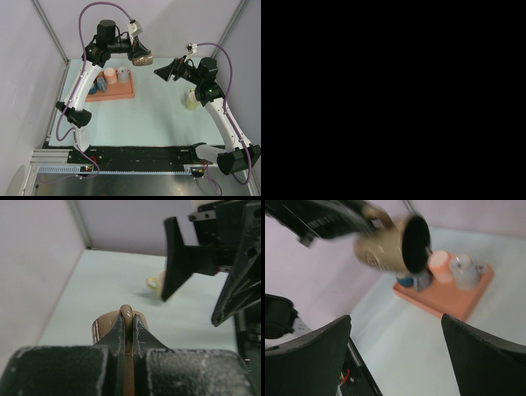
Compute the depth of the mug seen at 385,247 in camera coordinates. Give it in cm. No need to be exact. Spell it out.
Seventeen centimetres

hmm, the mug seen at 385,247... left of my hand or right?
Left

